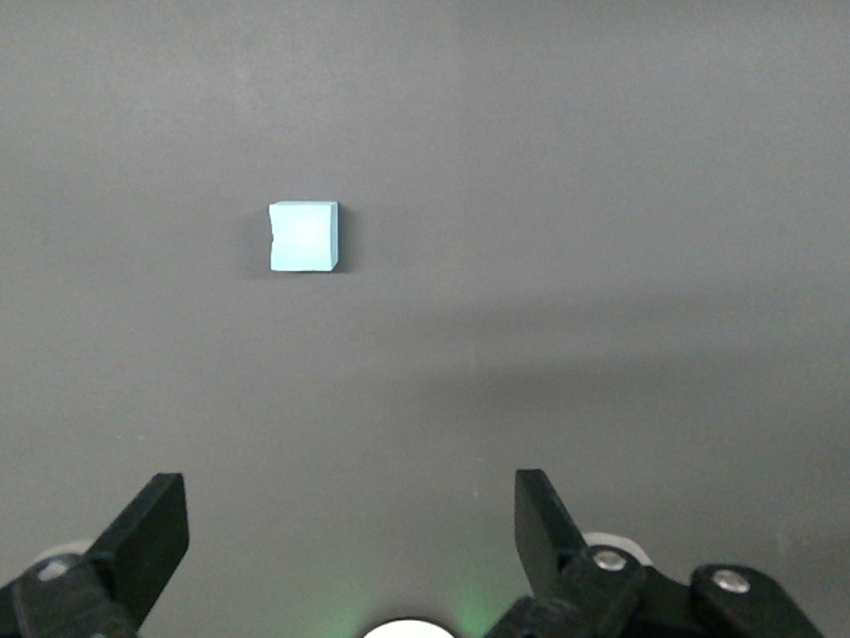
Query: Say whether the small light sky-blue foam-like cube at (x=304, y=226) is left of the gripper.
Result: Yep.
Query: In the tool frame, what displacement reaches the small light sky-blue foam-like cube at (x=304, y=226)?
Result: 2.8 inches left, 3.7 inches up and 15.0 inches forward.
